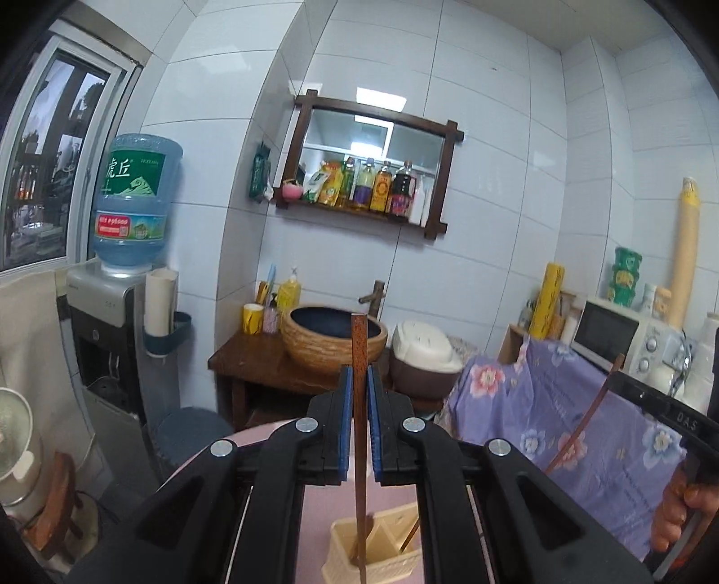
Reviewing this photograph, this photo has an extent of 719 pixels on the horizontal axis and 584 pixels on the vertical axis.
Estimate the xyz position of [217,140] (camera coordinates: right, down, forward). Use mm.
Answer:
(-454, -512, 681)

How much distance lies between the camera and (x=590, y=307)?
33.33 inches

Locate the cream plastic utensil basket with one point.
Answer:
(378, 559)

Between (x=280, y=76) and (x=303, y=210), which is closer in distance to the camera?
(x=280, y=76)

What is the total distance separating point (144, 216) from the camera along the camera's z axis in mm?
555

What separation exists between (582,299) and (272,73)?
1527 millimetres

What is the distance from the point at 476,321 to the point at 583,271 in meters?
0.623

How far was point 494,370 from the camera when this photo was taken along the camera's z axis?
0.868 m

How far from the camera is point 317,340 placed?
0.816 m

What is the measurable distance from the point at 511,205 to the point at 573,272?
0.465 meters

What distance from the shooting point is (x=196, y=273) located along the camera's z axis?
2.554 ft

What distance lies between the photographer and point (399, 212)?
3.400 ft

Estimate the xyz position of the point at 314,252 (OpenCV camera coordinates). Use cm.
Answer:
(-19.8, -21.5, 117.9)

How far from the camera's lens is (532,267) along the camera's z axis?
1233mm

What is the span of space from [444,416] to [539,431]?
446 millimetres

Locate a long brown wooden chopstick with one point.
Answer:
[358, 449]

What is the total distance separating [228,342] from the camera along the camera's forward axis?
0.931 meters

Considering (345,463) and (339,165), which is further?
(339,165)

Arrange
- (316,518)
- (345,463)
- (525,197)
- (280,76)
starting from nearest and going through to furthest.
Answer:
(345,463), (316,518), (280,76), (525,197)
